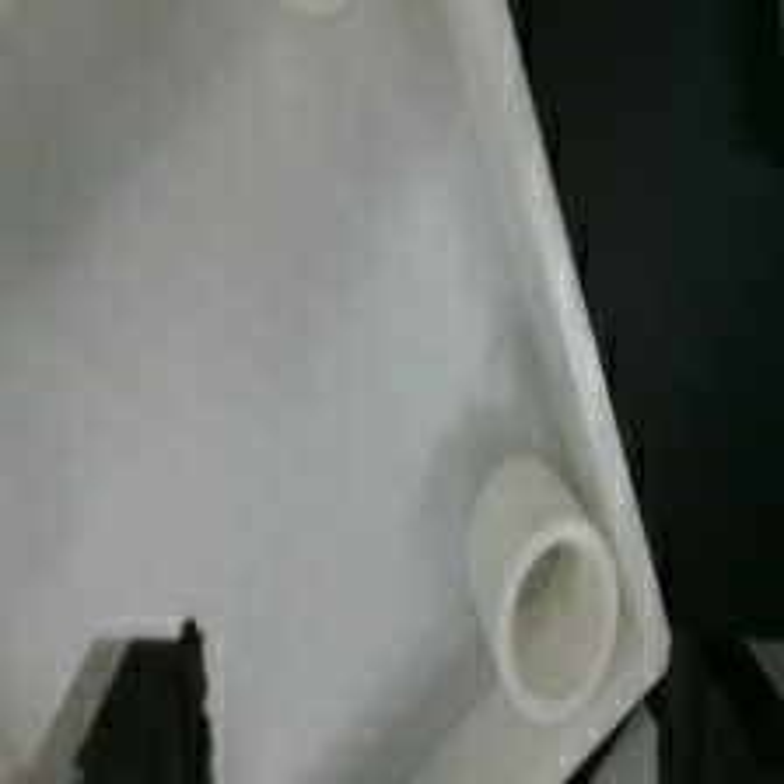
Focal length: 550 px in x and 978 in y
the corner socket seen at (554, 603) depth value = 0.167m
required jaw opening for the corner socket seen at (554, 603) = 0.038m
